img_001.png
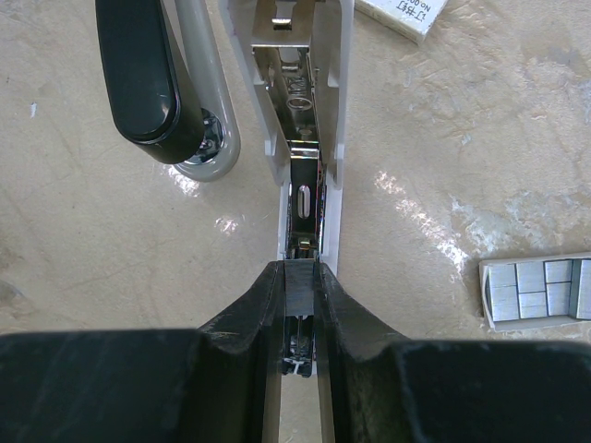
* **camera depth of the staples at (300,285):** 14.9 cm
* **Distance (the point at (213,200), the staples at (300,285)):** 7.1 cm
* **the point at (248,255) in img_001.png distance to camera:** 18.8 cm
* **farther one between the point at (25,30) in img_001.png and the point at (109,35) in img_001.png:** the point at (25,30) in img_001.png
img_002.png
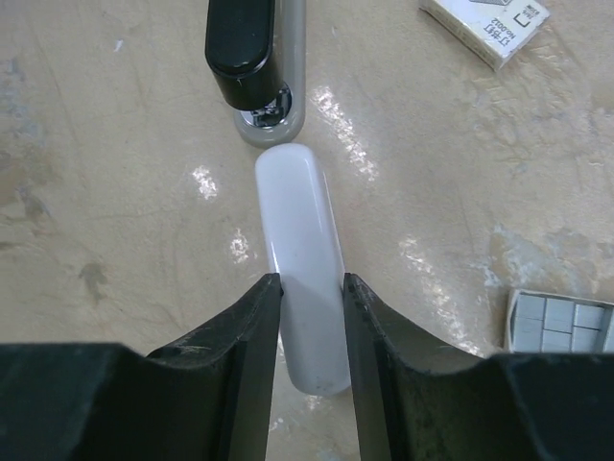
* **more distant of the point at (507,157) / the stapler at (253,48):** the point at (507,157)
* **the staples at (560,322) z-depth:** 16.9 cm
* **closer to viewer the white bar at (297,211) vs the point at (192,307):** the white bar at (297,211)
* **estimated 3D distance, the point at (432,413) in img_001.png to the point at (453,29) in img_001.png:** 18.8 cm
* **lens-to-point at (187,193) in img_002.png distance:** 20.2 cm
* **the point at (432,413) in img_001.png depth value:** 3.0 cm
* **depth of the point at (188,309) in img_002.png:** 19.7 cm
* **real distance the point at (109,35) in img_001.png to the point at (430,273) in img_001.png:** 17.0 cm
